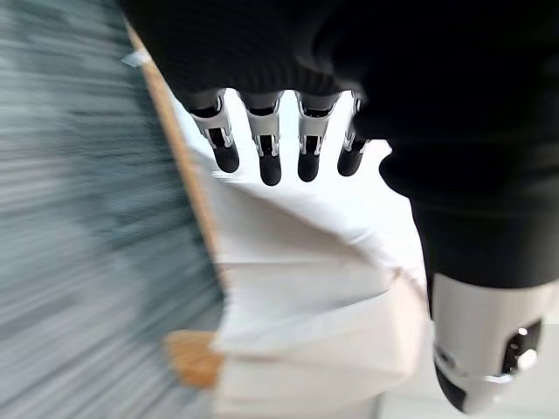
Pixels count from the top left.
Out of the surface at 288,278 and the surface at 443,374, the one further from the camera is the surface at 288,278.
Taking depth into account, the surface at 486,398 and the surface at 161,232 are 67.9 cm apart.
The camera sees the surface at 486,398 at a depth of 9.4 cm.
The picture puts the surface at 40,395 at a depth of 43.9 cm.
Comparing how far the surface at 161,232 and the surface at 69,236 are from the camera, the nearer is the surface at 69,236.
